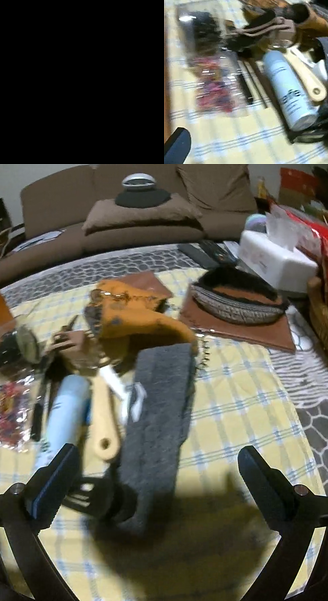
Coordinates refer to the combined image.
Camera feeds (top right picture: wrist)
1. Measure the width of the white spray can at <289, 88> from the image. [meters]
0.036 m
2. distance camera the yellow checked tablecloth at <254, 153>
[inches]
7.6 in
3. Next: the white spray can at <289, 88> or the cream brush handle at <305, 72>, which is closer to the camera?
the white spray can
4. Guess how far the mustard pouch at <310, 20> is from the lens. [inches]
10.0 in
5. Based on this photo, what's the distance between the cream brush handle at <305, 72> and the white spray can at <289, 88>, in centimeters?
5.7 cm
